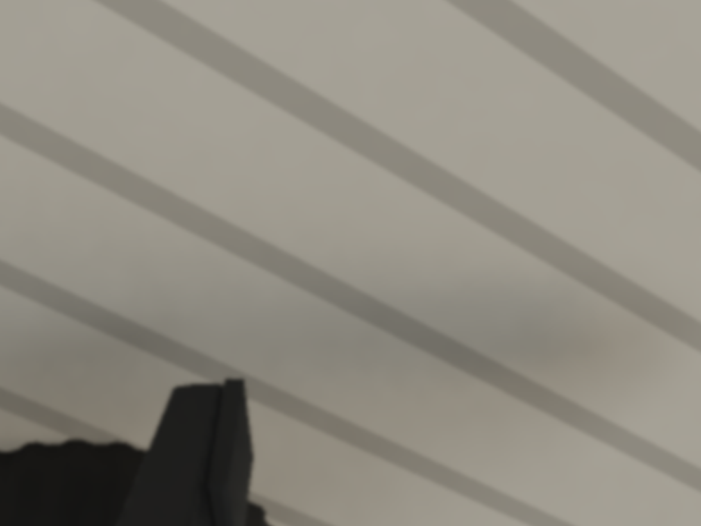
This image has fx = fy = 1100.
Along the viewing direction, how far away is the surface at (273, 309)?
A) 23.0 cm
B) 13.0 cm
B
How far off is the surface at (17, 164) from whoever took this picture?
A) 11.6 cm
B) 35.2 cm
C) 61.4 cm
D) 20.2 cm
A
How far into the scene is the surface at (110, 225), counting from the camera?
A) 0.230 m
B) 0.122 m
B
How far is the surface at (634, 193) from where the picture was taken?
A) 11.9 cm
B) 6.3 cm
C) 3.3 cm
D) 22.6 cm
A
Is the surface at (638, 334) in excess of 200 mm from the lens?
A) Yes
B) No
B
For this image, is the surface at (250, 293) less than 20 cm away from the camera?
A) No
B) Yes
B
